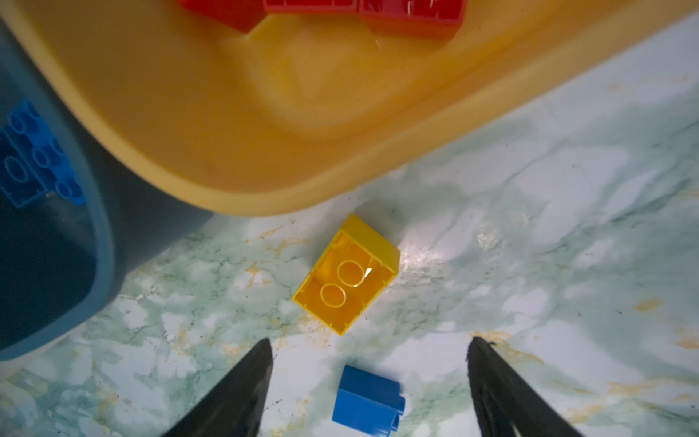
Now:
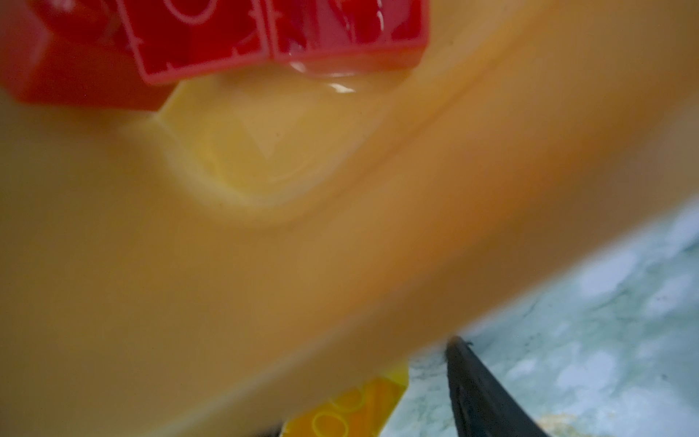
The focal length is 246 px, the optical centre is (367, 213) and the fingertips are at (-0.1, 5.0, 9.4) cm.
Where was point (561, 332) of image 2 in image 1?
[514, 267]
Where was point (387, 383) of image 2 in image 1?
[383, 268]
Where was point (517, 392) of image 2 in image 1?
[473, 309]
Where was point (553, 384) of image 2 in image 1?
[500, 307]
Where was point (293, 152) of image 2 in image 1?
[344, 88]
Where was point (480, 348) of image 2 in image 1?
[453, 268]
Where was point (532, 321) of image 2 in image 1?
[494, 255]
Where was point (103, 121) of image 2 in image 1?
[210, 32]
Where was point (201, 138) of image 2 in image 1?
[276, 62]
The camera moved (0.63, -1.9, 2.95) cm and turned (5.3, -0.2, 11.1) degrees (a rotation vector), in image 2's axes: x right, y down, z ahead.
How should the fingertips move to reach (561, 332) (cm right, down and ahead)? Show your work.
In image 1: (514, 267)
Lens distortion: small
Corrected for the turn = (514, 267) rotated by (-5.3, 0.2, -11.1) degrees = (528, 261)
Disparity in y = 261 - 332 = -71 px
Pixels from centre = 261 - 213 = 48 px
Depth = (focal length · move down - pixels from centre · move ahead) / disparity = (246 · (-1.9) - 48 · 2.95) / (-71) = (-467.4 - 141.6) / (-71) = -609 / (-71) = 8.6 cm
Right of the camera ≈ 6.8 cm
Down from the camera ≈ 3.9 cm
From the fingertips = (right, down, depth) - fingertips = (6.8, 3.9, 8.6) - (-0.1, 5.0, 9.4) = (6.9, -1.1, -0.8) cm
Between the fingers? no
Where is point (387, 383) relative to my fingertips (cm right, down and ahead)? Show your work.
In image 1: (383, 268)
Lens distortion: small
Corrected for the turn = (383, 268) rotated by (-5.3, 0.2, -11.1) degrees = (397, 288)
Disparity in y = 288 - 383 = -95 px
Pixels from centre = 288 - 213 = 75 px
Depth = (focal length · move down - pixels from centre · move ahead) / disparity = (246 · (-1.9) - 75 · 2.95) / (-95) = (-467.4 - 221.25) / (-95) = -688.65 / (-95) = 7.2 cm
Right of the camera ≈ 0.6 cm
Down from the camera ≈ 4.7 cm
From the fingertips = (right, down, depth) - fingertips = (0.6, 4.7, 7.2) - (-0.1, 5.0, 9.4) = (0.7, -0.3, -2.2) cm
Between the fingers? maybe
